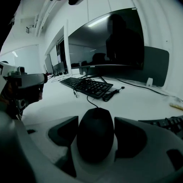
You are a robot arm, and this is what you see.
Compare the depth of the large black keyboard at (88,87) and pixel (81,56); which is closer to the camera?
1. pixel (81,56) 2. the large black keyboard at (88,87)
2. the large black keyboard at (88,87)
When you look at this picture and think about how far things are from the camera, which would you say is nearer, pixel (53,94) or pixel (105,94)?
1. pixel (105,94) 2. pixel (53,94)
1. pixel (105,94)
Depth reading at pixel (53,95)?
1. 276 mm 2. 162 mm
1. 276 mm
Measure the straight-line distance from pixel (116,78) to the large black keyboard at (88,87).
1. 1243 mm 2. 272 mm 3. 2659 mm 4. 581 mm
2. 272 mm
